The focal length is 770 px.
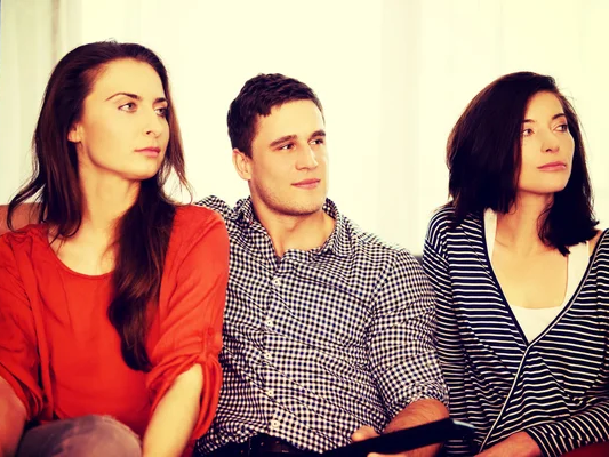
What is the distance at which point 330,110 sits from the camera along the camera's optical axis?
2.83 meters

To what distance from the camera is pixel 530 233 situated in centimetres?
182

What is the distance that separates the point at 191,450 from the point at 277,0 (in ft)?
6.05

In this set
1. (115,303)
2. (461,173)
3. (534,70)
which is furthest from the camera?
(534,70)

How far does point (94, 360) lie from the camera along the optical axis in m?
1.56

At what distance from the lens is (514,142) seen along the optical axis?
1.76 meters

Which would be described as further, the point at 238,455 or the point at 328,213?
the point at 328,213

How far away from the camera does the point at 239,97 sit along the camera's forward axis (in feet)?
6.37

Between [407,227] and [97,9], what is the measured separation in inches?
57.1

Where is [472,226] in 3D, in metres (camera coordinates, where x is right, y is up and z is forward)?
(0.40, 0.00, 1.85)

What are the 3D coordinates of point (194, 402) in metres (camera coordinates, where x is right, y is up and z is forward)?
(-0.21, -0.33, 1.47)

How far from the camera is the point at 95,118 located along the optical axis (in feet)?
5.27

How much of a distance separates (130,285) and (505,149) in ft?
2.91

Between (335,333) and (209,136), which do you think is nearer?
(335,333)

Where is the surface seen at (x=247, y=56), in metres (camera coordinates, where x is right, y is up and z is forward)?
(-0.21, 0.64, 2.87)

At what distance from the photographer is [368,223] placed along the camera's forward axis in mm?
2887

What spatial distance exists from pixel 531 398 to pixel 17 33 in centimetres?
233

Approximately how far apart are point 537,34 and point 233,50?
1113mm

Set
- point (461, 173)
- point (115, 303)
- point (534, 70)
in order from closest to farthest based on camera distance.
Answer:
point (115, 303)
point (461, 173)
point (534, 70)

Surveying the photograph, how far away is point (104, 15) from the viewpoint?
9.74 ft

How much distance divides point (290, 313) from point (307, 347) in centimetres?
8

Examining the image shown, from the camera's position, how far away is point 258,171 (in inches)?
74.2

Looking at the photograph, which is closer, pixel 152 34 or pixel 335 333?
pixel 335 333
